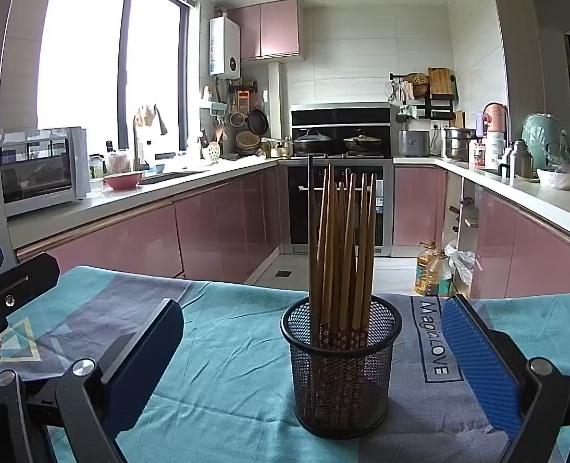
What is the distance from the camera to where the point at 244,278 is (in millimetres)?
1999

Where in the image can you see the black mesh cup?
(340, 373)

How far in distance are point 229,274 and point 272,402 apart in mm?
1548

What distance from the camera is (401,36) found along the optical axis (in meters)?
2.408

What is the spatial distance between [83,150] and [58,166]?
0.430 feet

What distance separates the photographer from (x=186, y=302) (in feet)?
1.471

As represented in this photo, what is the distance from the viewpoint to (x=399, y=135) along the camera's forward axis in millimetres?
2359

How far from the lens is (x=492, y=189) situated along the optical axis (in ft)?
3.248

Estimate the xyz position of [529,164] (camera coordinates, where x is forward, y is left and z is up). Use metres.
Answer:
(1.024, -1.010, 0.267)

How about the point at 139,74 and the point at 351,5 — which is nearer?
the point at 139,74

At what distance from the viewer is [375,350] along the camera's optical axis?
19.1 centimetres

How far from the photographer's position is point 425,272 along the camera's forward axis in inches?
68.66

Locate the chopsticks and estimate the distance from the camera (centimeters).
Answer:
[343, 253], 26.9 centimeters

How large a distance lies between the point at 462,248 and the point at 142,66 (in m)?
2.343

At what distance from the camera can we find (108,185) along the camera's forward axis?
126.7 cm

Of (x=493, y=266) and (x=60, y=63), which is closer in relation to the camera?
(x=493, y=266)

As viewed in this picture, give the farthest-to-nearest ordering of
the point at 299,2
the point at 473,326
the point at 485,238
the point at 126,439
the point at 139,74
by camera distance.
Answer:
1. the point at 299,2
2. the point at 139,74
3. the point at 485,238
4. the point at 126,439
5. the point at 473,326

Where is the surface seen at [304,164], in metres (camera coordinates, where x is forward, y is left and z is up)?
(2.458, -0.146, 0.519)

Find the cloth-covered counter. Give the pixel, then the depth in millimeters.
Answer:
(225,373), 307 millimeters

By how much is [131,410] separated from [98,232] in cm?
93.4
